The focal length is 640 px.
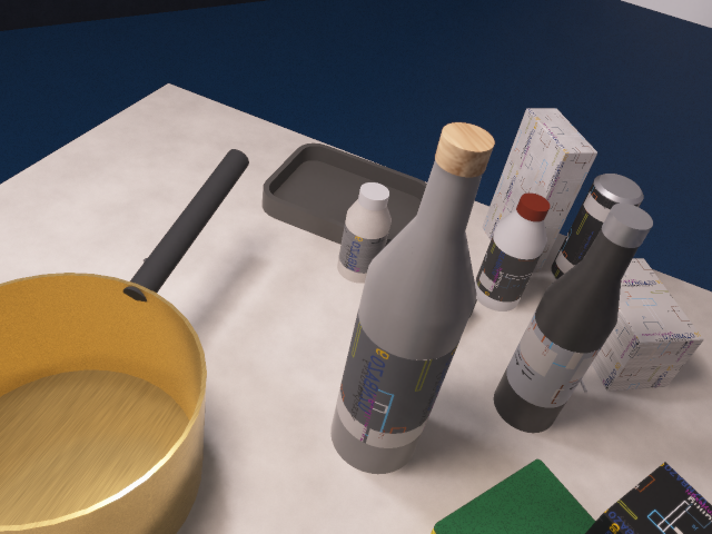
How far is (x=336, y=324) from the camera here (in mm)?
648

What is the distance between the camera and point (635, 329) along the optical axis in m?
0.600

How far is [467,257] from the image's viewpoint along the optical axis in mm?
408

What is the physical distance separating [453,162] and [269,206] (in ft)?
1.382

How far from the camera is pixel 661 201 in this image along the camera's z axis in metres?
2.593

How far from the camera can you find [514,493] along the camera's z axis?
1.635 feet

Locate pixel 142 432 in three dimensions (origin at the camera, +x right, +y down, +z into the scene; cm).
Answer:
(-17.3, 13.4, 52.3)

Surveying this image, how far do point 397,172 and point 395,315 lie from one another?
17.20 inches

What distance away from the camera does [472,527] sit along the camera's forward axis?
0.472 meters

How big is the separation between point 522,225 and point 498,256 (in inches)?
1.67

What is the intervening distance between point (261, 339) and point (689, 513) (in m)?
0.394

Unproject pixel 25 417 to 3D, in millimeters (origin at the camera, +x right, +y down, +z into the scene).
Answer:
(-265, 120, 516)

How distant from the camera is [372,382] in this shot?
460 mm

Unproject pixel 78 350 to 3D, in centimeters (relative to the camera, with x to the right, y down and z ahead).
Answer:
(-23.2, 7.0, 54.0)

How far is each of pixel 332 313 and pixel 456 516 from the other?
249mm

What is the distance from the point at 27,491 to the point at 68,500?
0.031 metres

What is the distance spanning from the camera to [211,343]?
0.606m

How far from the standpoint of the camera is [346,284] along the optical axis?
69.3 centimetres
